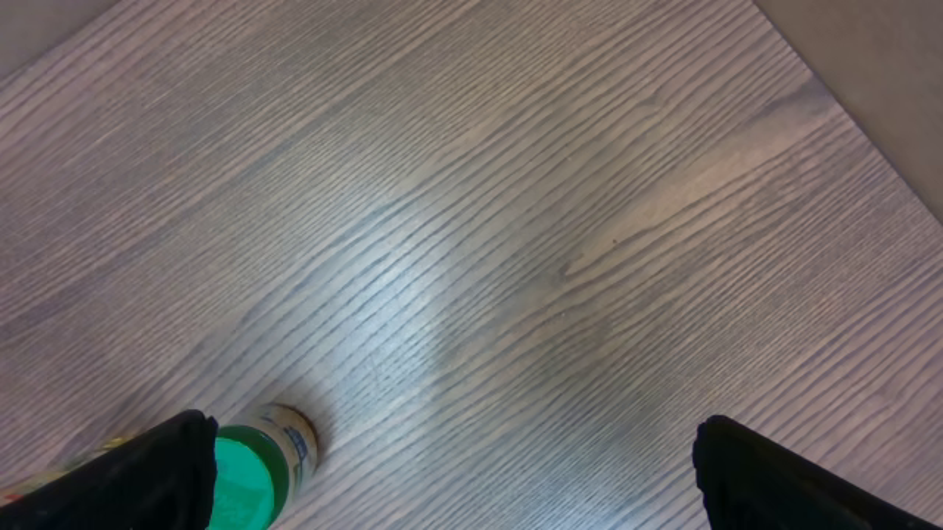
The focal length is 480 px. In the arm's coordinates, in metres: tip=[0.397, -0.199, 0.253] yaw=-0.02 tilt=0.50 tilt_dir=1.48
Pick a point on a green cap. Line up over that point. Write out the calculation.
Green cap: at (243, 495)
Going straight down, the gripper lands at: (455, 335)
Offset right in the picture ≈ -0.117 m
Offset up in the picture ≈ -0.082 m
Picture right, in the arm's axes = (cos(yaw), sin(yaw)) = (cos(-0.02), sin(-0.02)) = (1.000, -0.020)
Picture up, in the arm's axes = (-sin(yaw), cos(yaw)) = (0.020, 1.000)
Move = offset right · picture right + offset up · picture up = -0.117 · (1.000, -0.020) + (-0.082) · (0.020, 1.000) = (-0.119, -0.080) m
Goal = tip + move = (0.397, -0.199) + (-0.119, -0.080) = (0.278, -0.279) m
Distance to move = √((-0.119)² + (-0.080)²) = 0.143 m
Lined up before the move (within 0.02 m)? 0.143 ≥ 0.02, so no
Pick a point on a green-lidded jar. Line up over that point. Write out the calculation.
Green-lidded jar: at (267, 443)
Going straight down, the gripper lands at: (455, 335)
Offset right in the picture ≈ -0.110 m
Offset up in the picture ≈ -0.057 m
Picture right, in the arm's axes = (cos(yaw), sin(yaw)) = (cos(-0.02), sin(-0.02)) = (1.000, -0.020)
Picture up, in the arm's axes = (-sin(yaw), cos(yaw)) = (0.020, 1.000)
Move = offset right · picture right + offset up · picture up = -0.110 · (1.000, -0.020) + (-0.057) · (0.020, 1.000) = (-0.111, -0.055) m
Goal = tip + move = (0.397, -0.199) + (-0.111, -0.055) = (0.286, -0.254) m
Distance to move = √((-0.111)² + (-0.055)²) = 0.124 m
Lined up before the move (within 0.02 m)? 0.124 ≥ 0.02, so no
